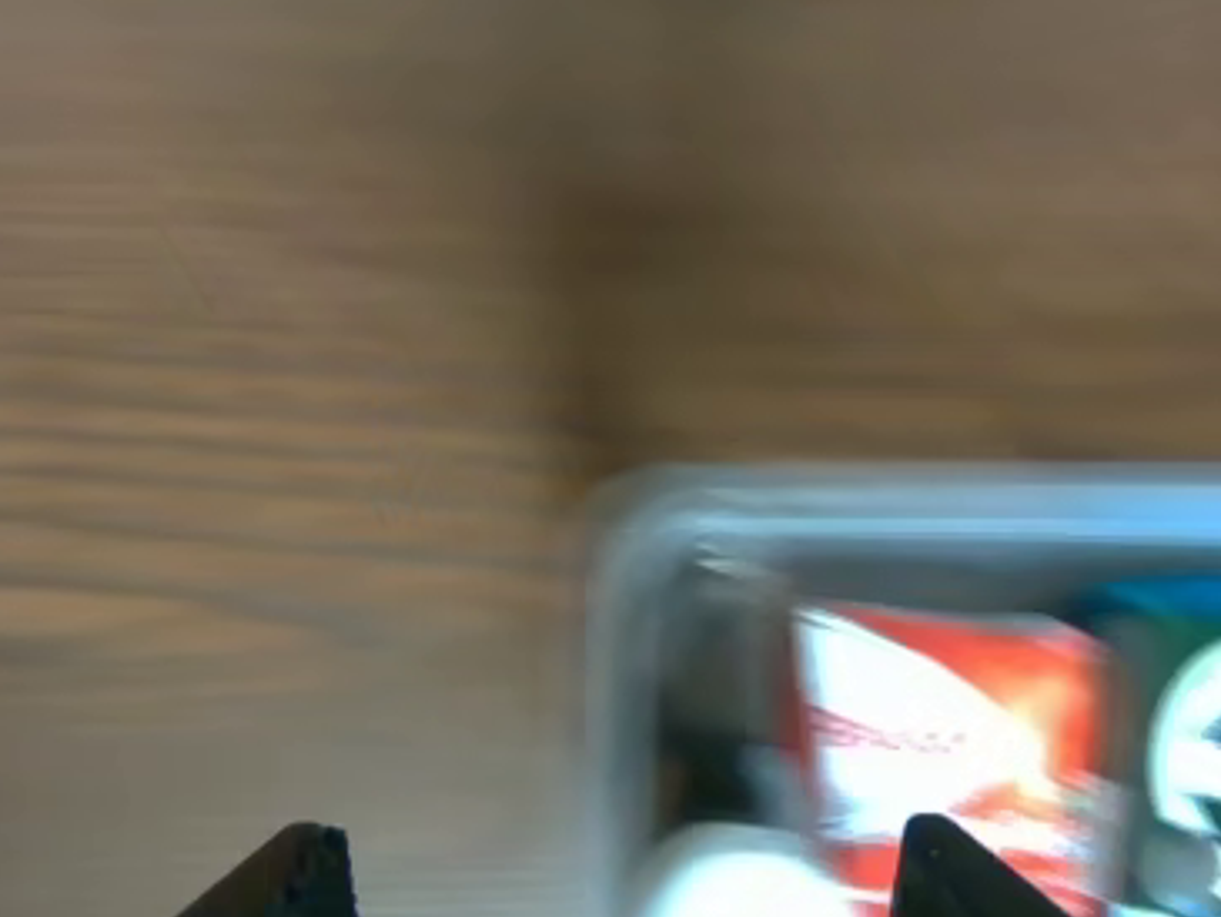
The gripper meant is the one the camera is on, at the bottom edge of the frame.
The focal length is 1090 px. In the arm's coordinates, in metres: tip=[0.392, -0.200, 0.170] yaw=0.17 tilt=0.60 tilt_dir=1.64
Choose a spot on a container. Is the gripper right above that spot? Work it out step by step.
Container: at (961, 540)
Going straight down, the gripper lands at: (541, 728)
Error right in the image ≈ 0.109 m
Error up in the image ≈ 0.049 m
Image right, in the arm's axes = (cos(yaw), sin(yaw)) = (cos(0.17), sin(0.17)) = (0.986, 0.169)
Image up, in the arm's axes = (-sin(yaw), cos(yaw)) = (-0.169, 0.986)
Move = error right × image right + error up × image up = 0.109 × (0.986, 0.169) + 0.049 × (-0.169, 0.986) = (0.099, 0.067) m
Target = tip + move = (0.392, -0.200) + (0.099, 0.067) = (0.491, -0.133) m
Length of the move = √(0.099² + 0.067²) = 0.120 m
Lined up (within 0.02 m)? 0.120 ≥ 0.02, so no
